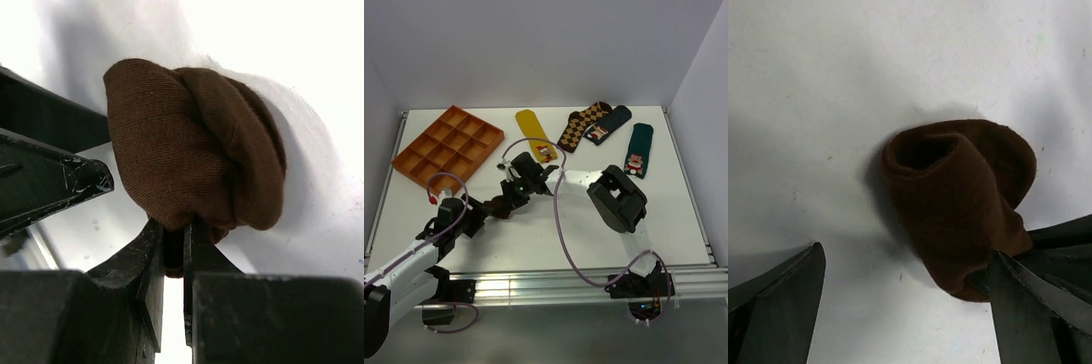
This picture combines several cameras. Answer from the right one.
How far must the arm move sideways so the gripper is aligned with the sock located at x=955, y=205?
20 mm right

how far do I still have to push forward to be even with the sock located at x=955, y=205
Around 17 mm

